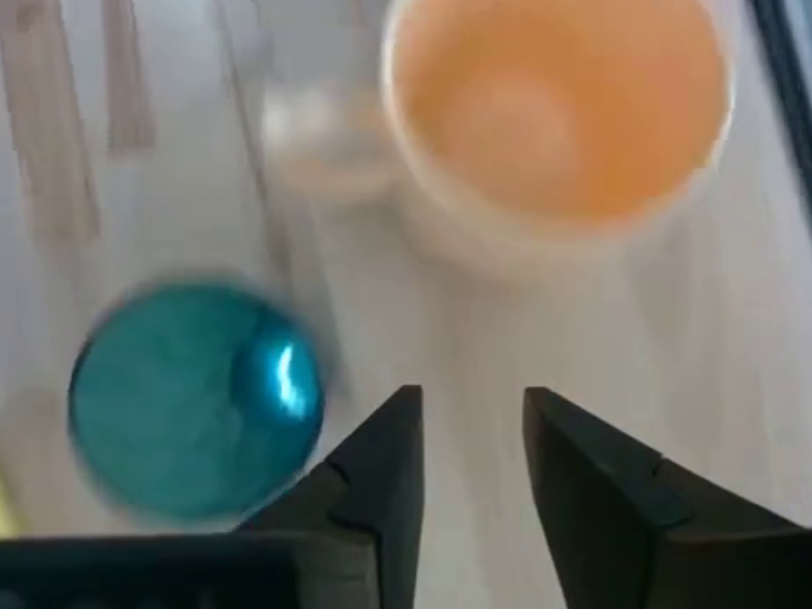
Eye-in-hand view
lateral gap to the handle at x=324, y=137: left: 0.053 meters
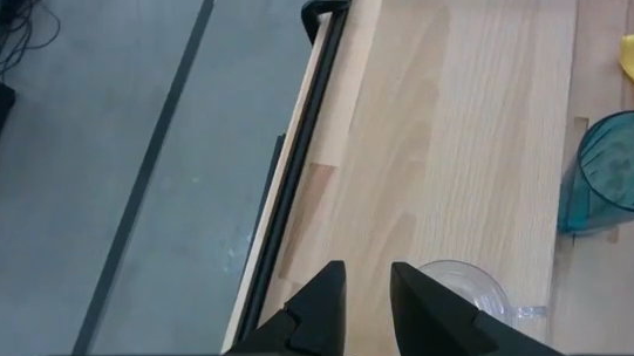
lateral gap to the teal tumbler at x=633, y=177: right: 0.306 meters
